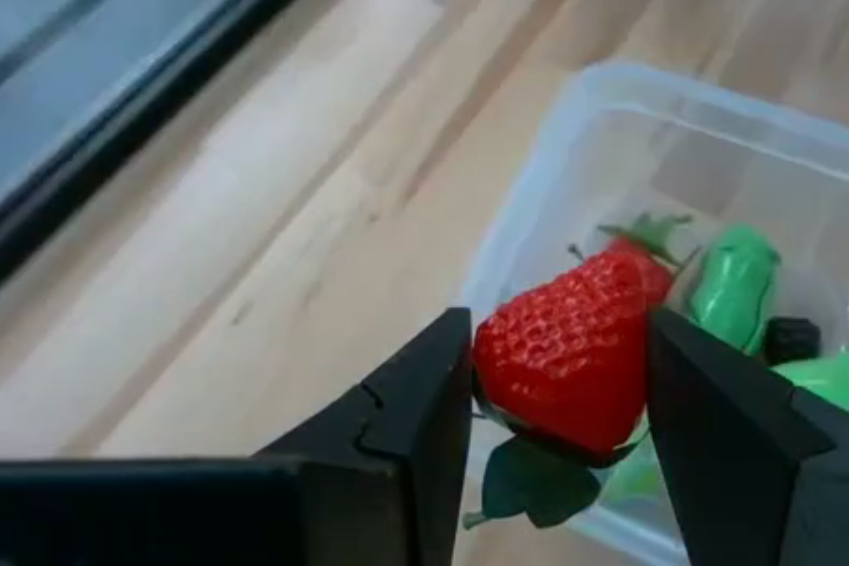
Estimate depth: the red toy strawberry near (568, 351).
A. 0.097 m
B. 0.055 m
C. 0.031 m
A
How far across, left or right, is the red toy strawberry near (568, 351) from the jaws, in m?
left 0.001 m
